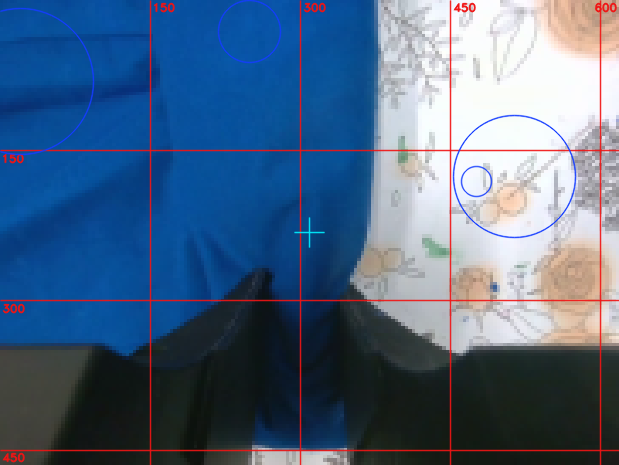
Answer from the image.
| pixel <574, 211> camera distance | 15 cm |
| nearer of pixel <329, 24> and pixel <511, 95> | pixel <329, 24> |
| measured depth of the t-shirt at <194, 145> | 13 cm |
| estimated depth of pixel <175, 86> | 12 cm |
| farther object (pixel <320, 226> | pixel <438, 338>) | pixel <438, 338> |
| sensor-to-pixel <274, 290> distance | 13 cm |
